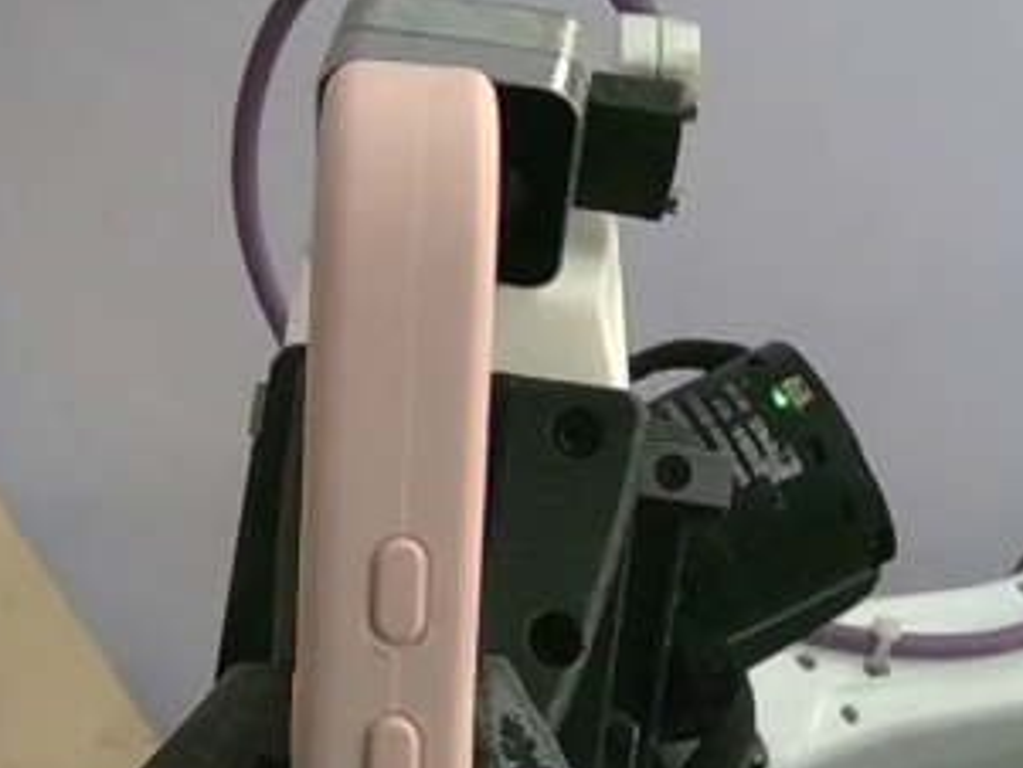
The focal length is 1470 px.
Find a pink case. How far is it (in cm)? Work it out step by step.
Pixel: (402, 256)
Opposite edges: (301, 650), (477, 657)
Size in pixels = sqrt((477 - 301)**2 + (657 - 650)**2) = 176 px
Real size ~ 1.2 cm
Distance from the camera = focal length * real size / size in pixels = 1470 * 1.2 / 176 = 10.0 cm
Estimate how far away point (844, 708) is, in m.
0.40
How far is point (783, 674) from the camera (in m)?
0.40
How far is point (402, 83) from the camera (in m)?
0.10
